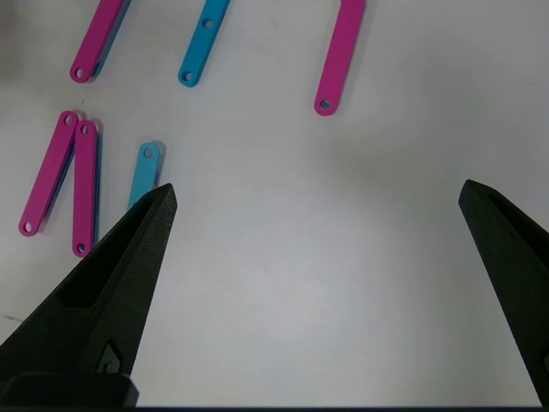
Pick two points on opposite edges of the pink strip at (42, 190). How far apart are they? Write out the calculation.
Actual size ~ 13.0 cm
Edge pixels: (26, 235), (73, 113)
Apparent size = sqrt((73 - 26)**2 + (235 - 113)**2) = 131 px
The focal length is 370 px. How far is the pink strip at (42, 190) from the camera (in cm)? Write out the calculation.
Distance from the camera = focal length * actual size / apparent size = 370 * 13.0 / 131 = 36.7 cm
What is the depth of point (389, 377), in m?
0.312
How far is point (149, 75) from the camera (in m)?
0.348
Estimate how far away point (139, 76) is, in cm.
35.0
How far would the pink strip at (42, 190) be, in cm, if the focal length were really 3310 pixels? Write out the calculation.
Distance from the camera = focal length * actual size / apparent size = 3310 * 13.0 / 131 = 328.5 cm
